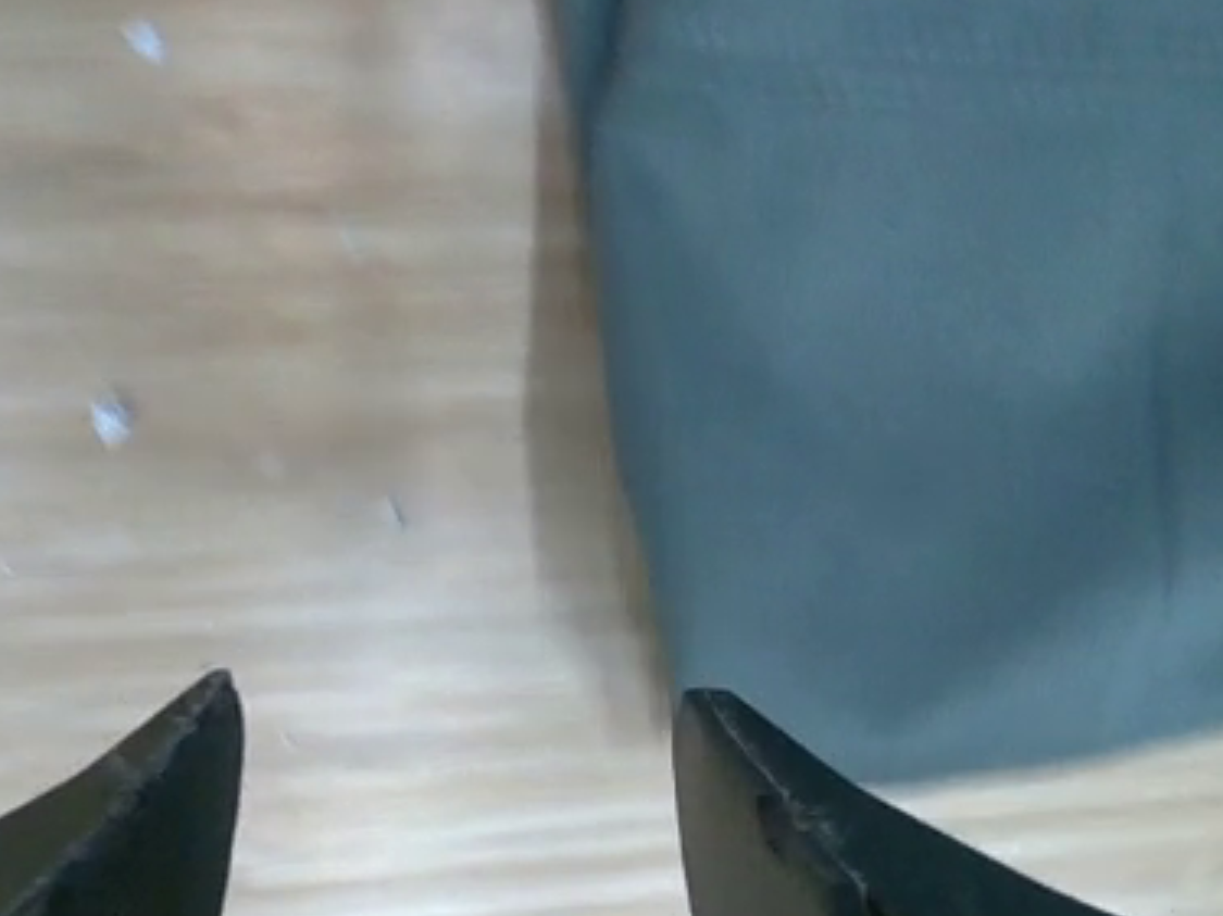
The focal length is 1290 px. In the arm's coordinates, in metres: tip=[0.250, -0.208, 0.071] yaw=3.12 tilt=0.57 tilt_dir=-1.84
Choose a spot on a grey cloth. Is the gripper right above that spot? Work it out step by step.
Grey cloth: pixel (1061, 125)
Where the gripper would land: (412, 548)
Offset right in the image ≈ 0.090 m
Offset up in the image ≈ 0.065 m
Image right, in the arm's axes = (cos(yaw), sin(yaw)) = (cos(3.12), sin(3.12)) = (-1.000, 0.022)
Image up, in the arm's axes = (-sin(yaw), cos(yaw)) = (-0.022, -1.000)
Move = offset right × image right + offset up × image up = 0.090 × (-1.000, 0.022) + 0.065 × (-0.022, -1.000) = (-0.091, -0.063) m
Target = tip + move = (0.250, -0.208) + (-0.091, -0.063) = (0.159, -0.271) m
Length of the move = √((-0.091)² + (-0.063)²) = 0.111 m
Lined up (within 0.02 m)? 0.111 ≥ 0.02, so no
